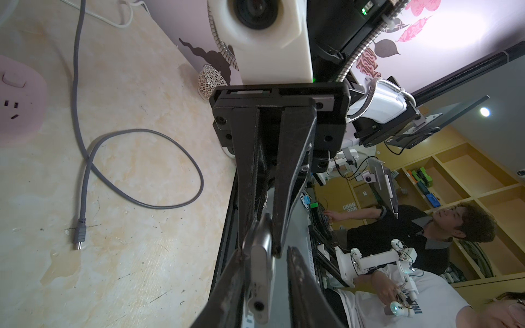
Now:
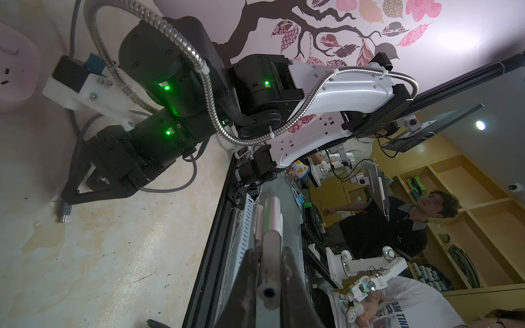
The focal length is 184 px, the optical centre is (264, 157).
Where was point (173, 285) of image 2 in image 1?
[188, 301]
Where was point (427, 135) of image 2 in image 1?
[433, 131]
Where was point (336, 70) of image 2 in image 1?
moved
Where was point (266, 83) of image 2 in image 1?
moved
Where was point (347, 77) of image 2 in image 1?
moved
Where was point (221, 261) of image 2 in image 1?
hidden
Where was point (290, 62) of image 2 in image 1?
moved
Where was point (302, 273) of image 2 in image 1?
[313, 274]
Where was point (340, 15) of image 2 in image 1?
hidden
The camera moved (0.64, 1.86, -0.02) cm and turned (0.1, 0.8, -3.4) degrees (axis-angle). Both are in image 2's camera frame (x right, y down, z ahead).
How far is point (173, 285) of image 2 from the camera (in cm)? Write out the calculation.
In image 1: (188, 301)
Lens distortion: small, but non-square pixels can throw off triangulation
Depth by eye ≈ 29.9 cm
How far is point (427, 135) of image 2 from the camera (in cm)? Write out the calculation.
In image 1: (433, 131)
Lens distortion: small
With the camera's turn undone = (433, 131) rotated by (-0.1, -0.8, 3.4) degrees = (430, 142)
Disparity in y = 142 - 135 = 7 px, too small to triangulate
Depth by eye ≈ 57.7 cm
